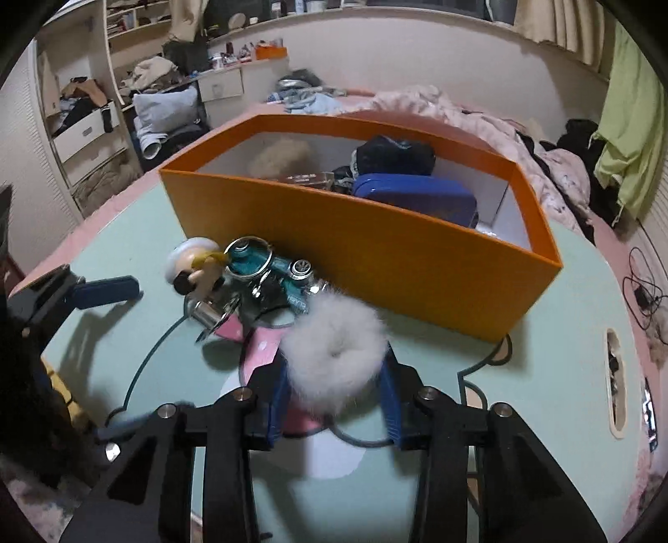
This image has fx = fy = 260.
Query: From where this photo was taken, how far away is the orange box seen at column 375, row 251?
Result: 113 mm
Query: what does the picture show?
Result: a robot-style gripper with a fluffy white pom-pom between its jaws, in front of an open orange box on a small table in a cluttered bedroom.
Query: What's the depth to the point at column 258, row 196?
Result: 115 mm
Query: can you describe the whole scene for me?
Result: a black gripper is holding a fluffy white pom-pom over a pale green table, with a bunch of keyrings and charms just behind it. an open orange box with a blue case and some other bits inside sits further back on the table. behind that there's a messy bedroom with a bed covered in clothes, shelves and a green cloth hanging on the right.
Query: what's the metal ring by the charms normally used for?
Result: it's normally used for holding keys or charms together.
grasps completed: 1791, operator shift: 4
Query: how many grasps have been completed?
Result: 1791 grasps
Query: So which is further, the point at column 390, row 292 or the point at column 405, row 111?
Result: The point at column 405, row 111
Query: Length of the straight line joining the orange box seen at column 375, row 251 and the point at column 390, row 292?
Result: 28 mm
